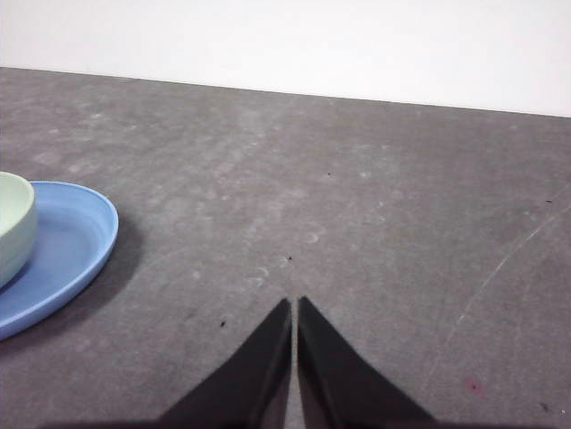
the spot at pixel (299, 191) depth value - 426 millimeters
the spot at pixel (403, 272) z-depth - 320 millimeters
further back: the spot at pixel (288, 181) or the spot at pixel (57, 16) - the spot at pixel (57, 16)
